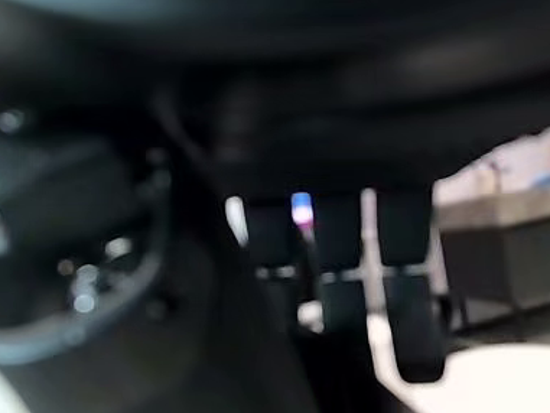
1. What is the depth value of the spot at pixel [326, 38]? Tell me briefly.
Measured from the camera, the spot at pixel [326, 38] is 56mm away.
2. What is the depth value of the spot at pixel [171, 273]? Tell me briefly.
Measured from the camera, the spot at pixel [171, 273] is 71mm away.
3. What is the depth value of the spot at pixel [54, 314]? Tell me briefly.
Measured from the camera, the spot at pixel [54, 314] is 72mm away.
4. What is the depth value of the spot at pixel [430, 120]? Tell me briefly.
Measured from the camera, the spot at pixel [430, 120] is 66mm away.
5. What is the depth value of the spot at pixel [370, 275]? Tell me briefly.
Measured from the camera, the spot at pixel [370, 275] is 151mm away.
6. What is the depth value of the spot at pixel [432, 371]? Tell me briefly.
Measured from the camera, the spot at pixel [432, 371] is 128mm away.
